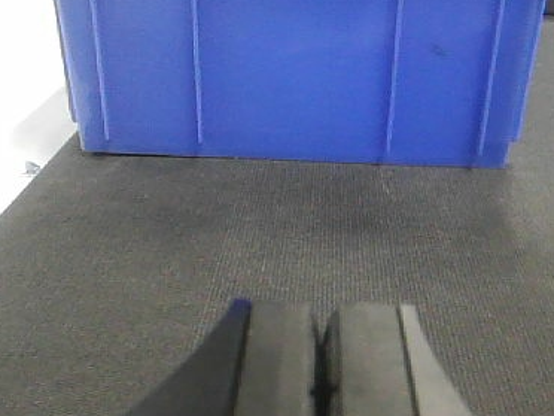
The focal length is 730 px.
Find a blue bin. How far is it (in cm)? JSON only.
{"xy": [311, 20], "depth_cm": 48.5}
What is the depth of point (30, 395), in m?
0.30
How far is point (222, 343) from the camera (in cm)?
10.8
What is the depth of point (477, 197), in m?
0.49
